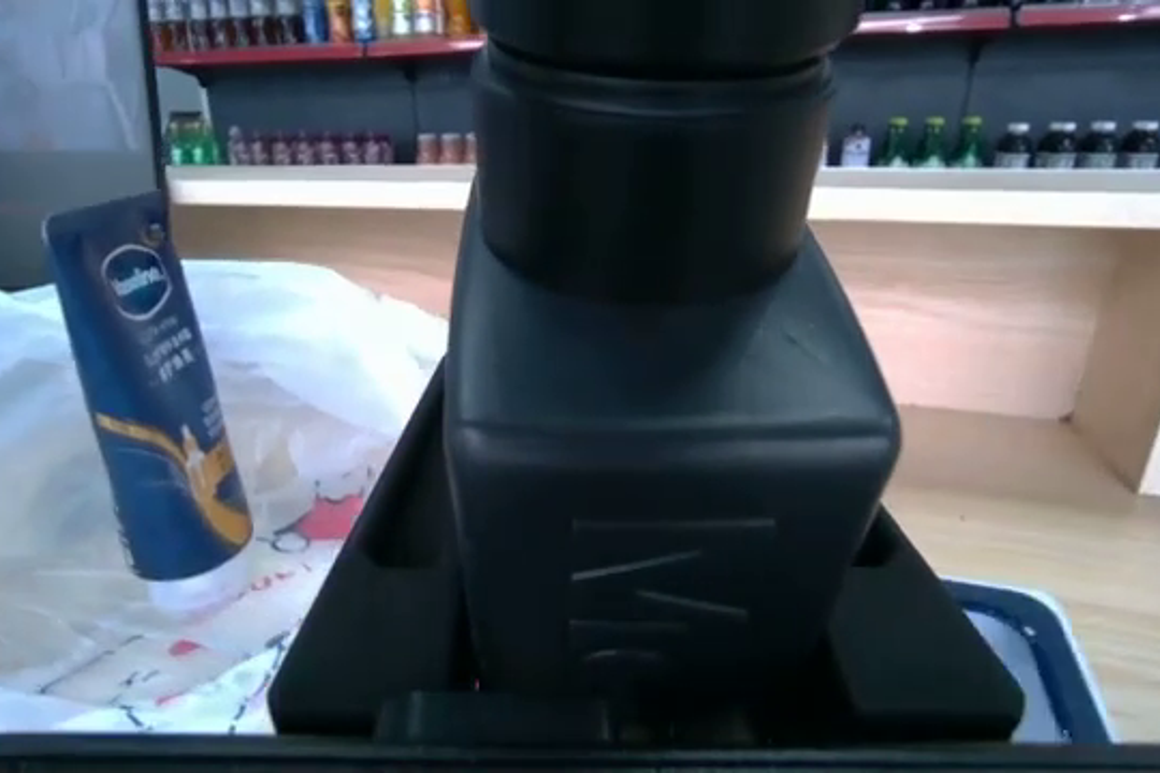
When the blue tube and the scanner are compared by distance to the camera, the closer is the scanner.
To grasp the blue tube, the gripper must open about 6.0 centimetres.
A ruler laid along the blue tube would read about 17.1 centimetres.
